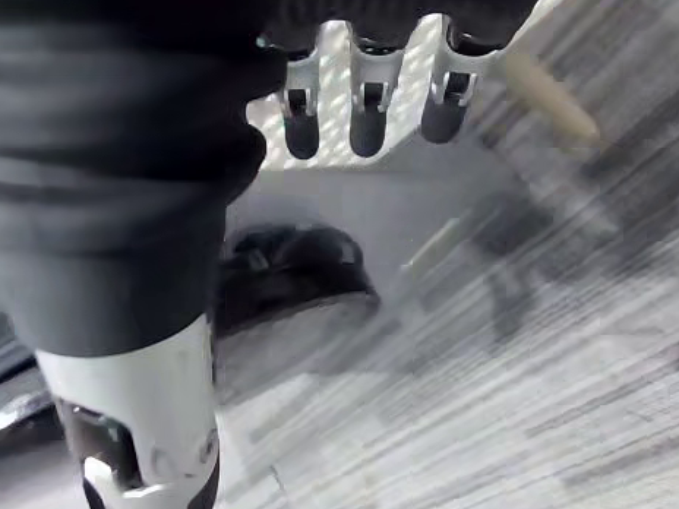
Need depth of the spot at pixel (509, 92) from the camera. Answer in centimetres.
58.6 centimetres

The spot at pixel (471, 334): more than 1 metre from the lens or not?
No

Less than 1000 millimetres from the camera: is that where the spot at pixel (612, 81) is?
Yes

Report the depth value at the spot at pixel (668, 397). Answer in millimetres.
551 millimetres

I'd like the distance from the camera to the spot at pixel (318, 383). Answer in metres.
0.870 metres

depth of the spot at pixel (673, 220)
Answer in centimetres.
53.1 centimetres

